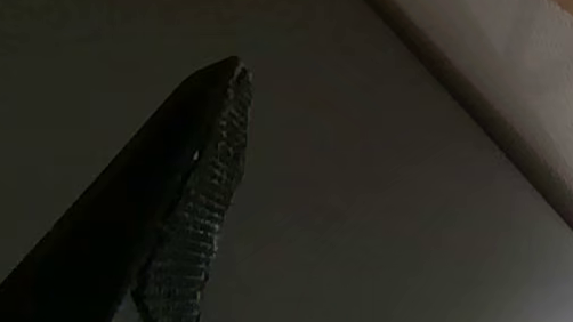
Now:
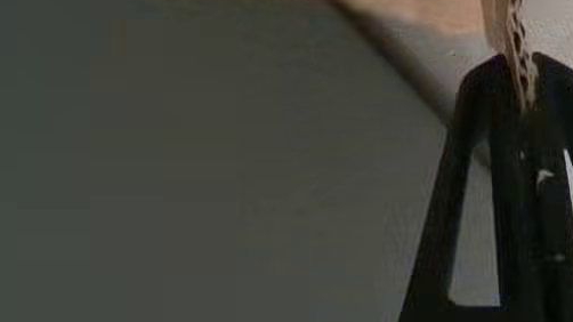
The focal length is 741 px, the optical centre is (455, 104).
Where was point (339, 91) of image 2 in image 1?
[375, 79]
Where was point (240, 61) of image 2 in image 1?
[287, 46]
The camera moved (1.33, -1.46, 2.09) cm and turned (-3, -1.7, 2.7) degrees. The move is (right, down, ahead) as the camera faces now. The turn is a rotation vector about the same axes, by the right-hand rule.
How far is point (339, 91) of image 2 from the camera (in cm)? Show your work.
Same point in image 1: (375, 79)
Lens distortion: small
Corrected for the turn = (375, 79) rotated by (3, 1.7, -2.7) degrees = (395, 43)
Parallax in x = 395 - 339 = 56 px
Pixels from centre = 395 - 455 = -60 px
Depth = (focal length * move right - pixels from centre * move ahead) / parallax = (741 * 1.33 - (-60) * 2.09) / 56 = (985.53 - (-125.4)) / 56 = 1110.93 / 56 = 19.8 cm
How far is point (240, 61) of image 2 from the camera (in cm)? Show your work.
Same point in image 1: (287, 46)
Lens distortion: small
Corrected for the turn = (287, 46) rotated by (3, 1.7, -2.7) degrees = (306, 15)
Parallax in x = 306 - 240 = 66 px
Pixels from centre = 306 - 455 = -149 px
Depth = (focal length * move right - pixels from centre * move ahead) / parallax = (741 * 1.33 - (-149) * 2.09) / 66 = (985.53 - (-311.41)) / 66 = 1296.94 / 66 = 19.7 cm
